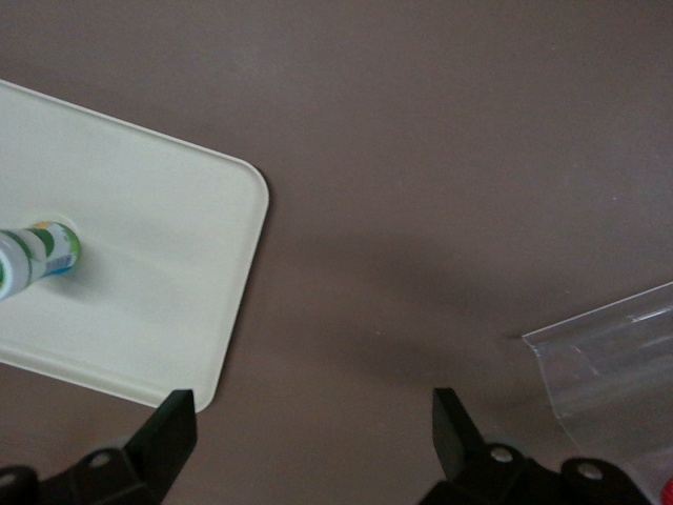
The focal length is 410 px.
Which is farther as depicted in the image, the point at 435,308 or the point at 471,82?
the point at 435,308

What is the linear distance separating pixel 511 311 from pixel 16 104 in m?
0.50

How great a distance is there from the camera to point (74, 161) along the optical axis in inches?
14.57

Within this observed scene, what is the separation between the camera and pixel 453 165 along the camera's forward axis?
36.7cm

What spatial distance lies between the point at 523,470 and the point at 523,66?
0.35 meters

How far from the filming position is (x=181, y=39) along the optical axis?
0.35 metres

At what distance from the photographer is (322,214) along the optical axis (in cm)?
37.8

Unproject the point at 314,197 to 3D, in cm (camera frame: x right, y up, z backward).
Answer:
(-2.4, 5.2, -37.5)

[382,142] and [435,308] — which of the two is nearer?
[382,142]

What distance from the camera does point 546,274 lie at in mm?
388

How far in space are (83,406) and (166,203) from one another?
0.795ft

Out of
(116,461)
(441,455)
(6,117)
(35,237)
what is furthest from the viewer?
(6,117)

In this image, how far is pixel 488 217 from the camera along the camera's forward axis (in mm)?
376

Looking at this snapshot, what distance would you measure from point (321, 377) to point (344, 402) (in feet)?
0.12

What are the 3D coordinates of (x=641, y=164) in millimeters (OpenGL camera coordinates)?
(273, 80, -364)

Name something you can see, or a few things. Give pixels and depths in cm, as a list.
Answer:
- tray (158, 263): 39.0 cm

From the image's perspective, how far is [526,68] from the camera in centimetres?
34.8

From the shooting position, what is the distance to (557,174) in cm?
36.7
